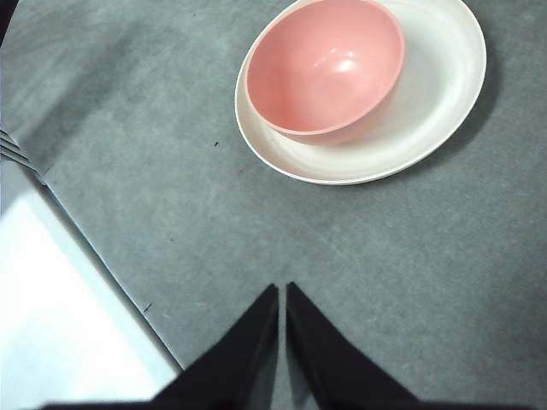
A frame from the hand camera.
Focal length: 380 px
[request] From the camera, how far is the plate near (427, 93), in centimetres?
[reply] Maybe 30.6 centimetres.
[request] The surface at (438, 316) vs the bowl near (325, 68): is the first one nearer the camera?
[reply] Yes
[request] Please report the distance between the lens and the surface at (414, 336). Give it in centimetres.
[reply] Approximately 24.9 centimetres.
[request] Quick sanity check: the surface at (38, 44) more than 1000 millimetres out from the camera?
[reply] No
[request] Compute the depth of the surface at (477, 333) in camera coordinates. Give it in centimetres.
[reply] It's roughly 23.8 centimetres from the lens.
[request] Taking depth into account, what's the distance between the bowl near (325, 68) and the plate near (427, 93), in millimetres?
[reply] Best guess: 90 millimetres.
